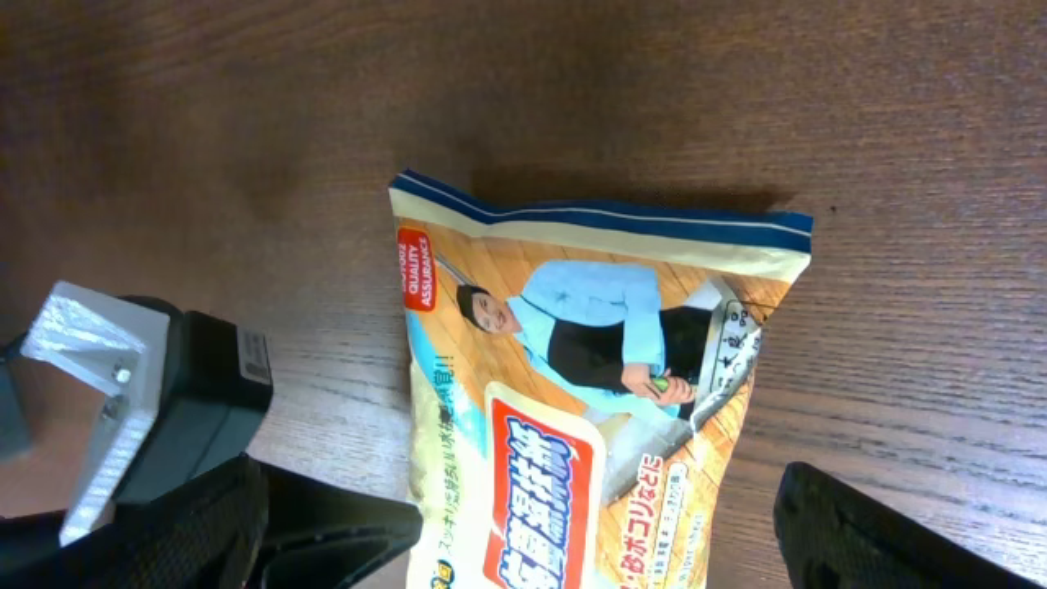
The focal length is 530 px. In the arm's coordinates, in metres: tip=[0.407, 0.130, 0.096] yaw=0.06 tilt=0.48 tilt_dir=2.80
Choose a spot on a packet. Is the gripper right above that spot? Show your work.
Packet: pixel (591, 305)
Spot straight below the gripper: (619, 365)
Error right in the image ≈ -0.009 m
Error up in the image ≈ 0.017 m
Image right, in the arm's axes = (cos(yaw), sin(yaw)) = (cos(0.06), sin(0.06)) = (0.998, 0.060)
Image up, in the arm's axes = (-sin(yaw), cos(yaw)) = (-0.060, 0.998)
Move = error right × image right + error up × image up = -0.009 × (0.998, 0.060) + 0.017 × (-0.060, 0.998) = (-0.010, 0.016) m
New position = tip + move = (0.407, 0.130) + (-0.010, 0.016) = (0.397, 0.146) m
Length of the move = √((-0.010)² + 0.016²) = 0.019 m
Lined up (within 0.02 m)? 0.019 < 0.02, so yes
